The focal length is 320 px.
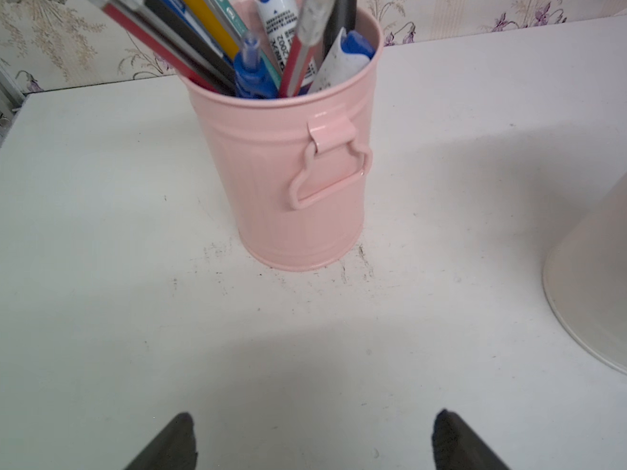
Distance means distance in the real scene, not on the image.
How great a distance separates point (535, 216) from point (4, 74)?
0.546 meters

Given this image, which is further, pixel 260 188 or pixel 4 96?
pixel 4 96

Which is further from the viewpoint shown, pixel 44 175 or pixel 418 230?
pixel 44 175

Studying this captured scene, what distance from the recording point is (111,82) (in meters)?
0.396

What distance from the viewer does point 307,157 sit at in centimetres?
13.4

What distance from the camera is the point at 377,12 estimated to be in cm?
38.6

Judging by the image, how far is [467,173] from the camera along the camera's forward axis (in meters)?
0.250

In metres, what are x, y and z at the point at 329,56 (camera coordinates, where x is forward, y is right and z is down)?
(0.139, 0.007, -0.071)

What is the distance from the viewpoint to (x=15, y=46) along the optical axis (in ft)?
1.174

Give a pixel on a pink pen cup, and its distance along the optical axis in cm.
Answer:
(291, 174), 14.2 cm

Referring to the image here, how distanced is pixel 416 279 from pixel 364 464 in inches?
3.99

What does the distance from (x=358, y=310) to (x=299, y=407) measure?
0.060m

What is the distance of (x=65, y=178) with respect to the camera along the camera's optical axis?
0.905 ft

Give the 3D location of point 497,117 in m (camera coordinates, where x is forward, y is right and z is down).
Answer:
(0.288, 0.166, -0.099)

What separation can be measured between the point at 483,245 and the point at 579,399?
93 millimetres

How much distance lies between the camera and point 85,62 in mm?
378

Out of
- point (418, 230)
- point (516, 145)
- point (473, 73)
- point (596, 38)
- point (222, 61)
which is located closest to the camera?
point (222, 61)

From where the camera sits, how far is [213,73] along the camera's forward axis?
125mm
